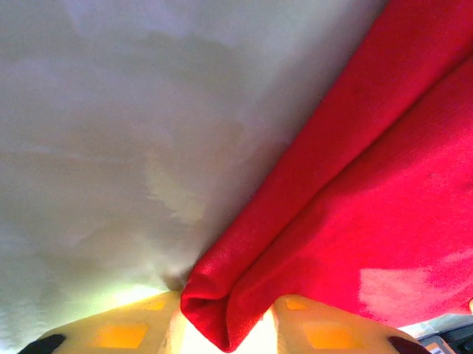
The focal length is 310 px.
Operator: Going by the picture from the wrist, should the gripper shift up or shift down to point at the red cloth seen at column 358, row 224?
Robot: Up.
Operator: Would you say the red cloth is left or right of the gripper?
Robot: Right.
